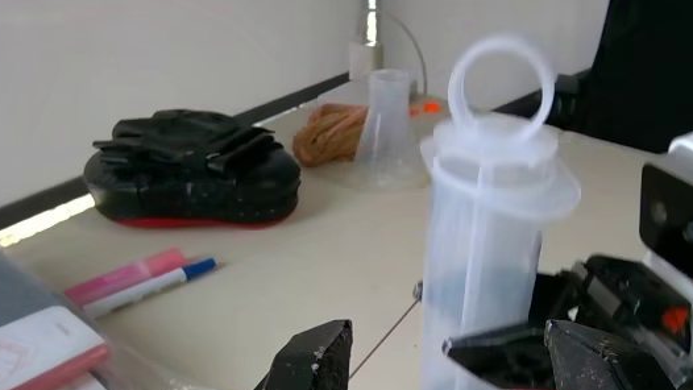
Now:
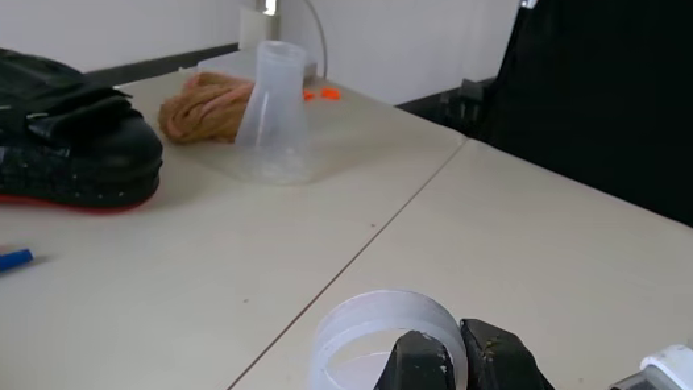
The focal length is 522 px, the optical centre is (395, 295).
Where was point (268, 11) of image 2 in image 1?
[370, 42]
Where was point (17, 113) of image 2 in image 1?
[199, 156]
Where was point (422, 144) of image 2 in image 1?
hidden
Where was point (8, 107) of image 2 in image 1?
[192, 152]
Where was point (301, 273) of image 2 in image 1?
[418, 262]
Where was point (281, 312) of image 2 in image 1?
[404, 294]
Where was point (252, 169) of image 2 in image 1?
[370, 180]
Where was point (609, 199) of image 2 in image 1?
out of view
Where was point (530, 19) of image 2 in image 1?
[616, 9]
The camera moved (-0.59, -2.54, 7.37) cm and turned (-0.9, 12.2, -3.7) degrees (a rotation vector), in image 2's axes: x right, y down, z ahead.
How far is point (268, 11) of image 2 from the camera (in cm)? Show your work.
In image 1: (370, 42)
Lens distortion: small
With the camera's turn undone = (370, 42) rotated by (0.9, -12.2, 3.7) degrees = (273, 19)
Parallax in y = 19 - 11 = 8 px, too small to triangulate
Depth ≈ 73.2 cm
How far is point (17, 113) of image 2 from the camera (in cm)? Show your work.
In image 1: (199, 156)
Lens distortion: small
With the camera's turn undone = (199, 156) rotated by (0.9, -12.2, 3.7) degrees = (69, 113)
Parallax in x = 69 - 17 = 52 px
Pixels from centre = 69 - 395 = -326 px
Depth = (focal length * move right - pixels from centre * move ahead) / parallax = (522 * (-0.59) - (-326) * 7.37) / 52 = (-307.98 - (-2402.62)) / 52 = 2094.64 / 52 = 40.3 cm
